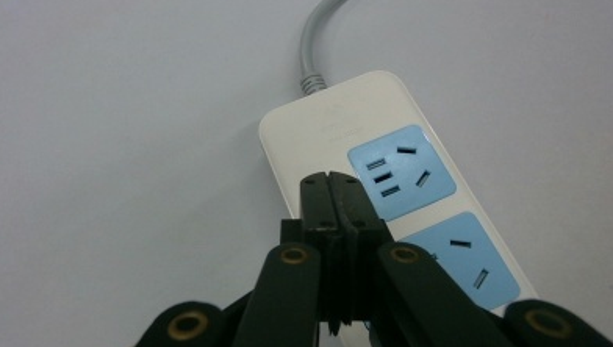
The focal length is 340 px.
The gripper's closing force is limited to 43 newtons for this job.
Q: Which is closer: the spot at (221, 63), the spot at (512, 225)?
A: The spot at (512, 225).
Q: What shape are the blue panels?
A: Square with rounded corners
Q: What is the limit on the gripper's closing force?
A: 43 newtons
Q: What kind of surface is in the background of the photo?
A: A plain, light grey surface
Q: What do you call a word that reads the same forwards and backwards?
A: A word that reads the same both ways is called a palindrome.
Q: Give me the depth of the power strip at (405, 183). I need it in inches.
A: 5.4 in.
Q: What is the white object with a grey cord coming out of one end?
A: It is a power strip.
